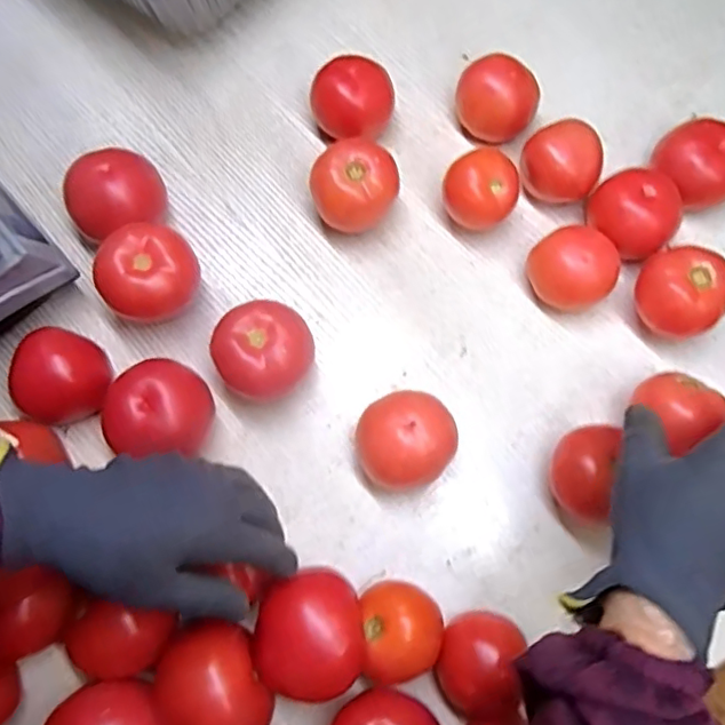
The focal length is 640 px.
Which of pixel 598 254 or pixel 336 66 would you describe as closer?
pixel 598 254

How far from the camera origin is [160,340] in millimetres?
505

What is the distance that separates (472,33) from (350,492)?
442mm

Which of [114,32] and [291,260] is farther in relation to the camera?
[114,32]

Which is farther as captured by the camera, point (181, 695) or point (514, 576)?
point (514, 576)

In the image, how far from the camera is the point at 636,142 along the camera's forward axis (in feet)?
1.86

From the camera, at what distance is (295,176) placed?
549 millimetres

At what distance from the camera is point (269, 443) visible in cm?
48.4

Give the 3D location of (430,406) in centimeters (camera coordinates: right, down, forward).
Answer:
(4.7, 3.0, 43.8)

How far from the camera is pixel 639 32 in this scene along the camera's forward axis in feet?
1.95

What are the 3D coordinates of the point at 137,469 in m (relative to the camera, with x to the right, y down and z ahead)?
(-0.126, 0.060, 0.355)

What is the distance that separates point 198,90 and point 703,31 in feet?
1.56

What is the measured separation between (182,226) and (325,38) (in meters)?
0.23

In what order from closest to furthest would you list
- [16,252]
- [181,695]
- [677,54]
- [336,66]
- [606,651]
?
[606,651], [181,695], [16,252], [336,66], [677,54]

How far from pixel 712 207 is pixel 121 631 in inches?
21.71

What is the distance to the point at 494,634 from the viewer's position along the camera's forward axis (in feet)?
1.33

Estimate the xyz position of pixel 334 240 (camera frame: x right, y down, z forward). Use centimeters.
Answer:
(-2.3, -10.2, 53.0)

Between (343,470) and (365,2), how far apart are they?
44.3 centimetres

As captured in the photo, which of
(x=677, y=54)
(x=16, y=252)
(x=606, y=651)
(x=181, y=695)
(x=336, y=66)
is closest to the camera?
(x=606, y=651)

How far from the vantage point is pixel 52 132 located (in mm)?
567

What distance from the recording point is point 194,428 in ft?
1.46

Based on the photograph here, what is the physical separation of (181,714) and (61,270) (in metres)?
0.31

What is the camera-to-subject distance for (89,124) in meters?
0.57
